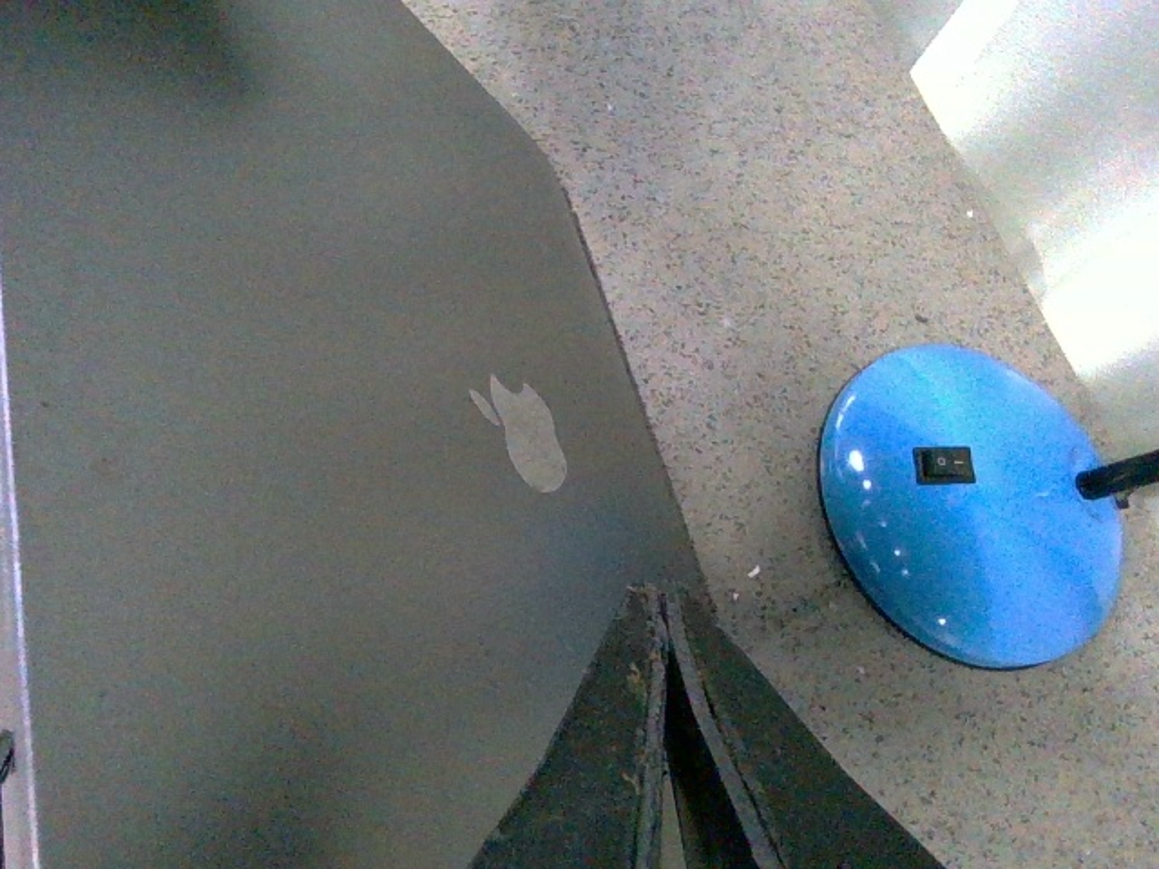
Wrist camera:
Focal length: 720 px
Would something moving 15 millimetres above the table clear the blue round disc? no
